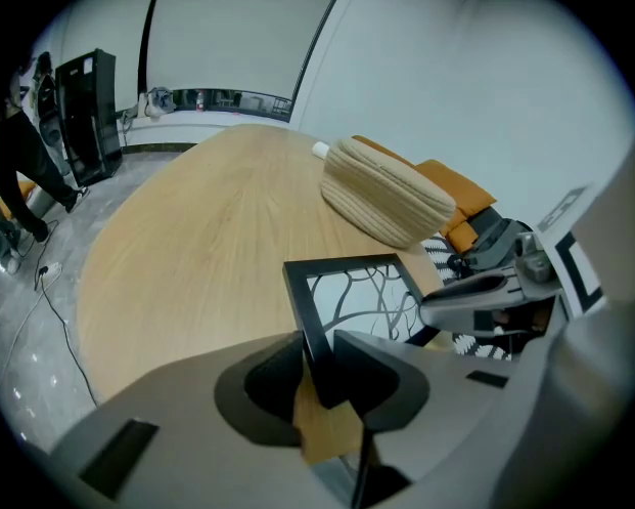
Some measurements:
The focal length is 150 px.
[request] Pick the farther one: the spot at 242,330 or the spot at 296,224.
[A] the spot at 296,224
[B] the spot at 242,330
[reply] [A] the spot at 296,224
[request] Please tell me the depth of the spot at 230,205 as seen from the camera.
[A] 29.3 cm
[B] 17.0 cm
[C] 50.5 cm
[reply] [B] 17.0 cm
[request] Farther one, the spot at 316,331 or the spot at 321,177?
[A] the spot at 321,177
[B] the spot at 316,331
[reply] [A] the spot at 321,177
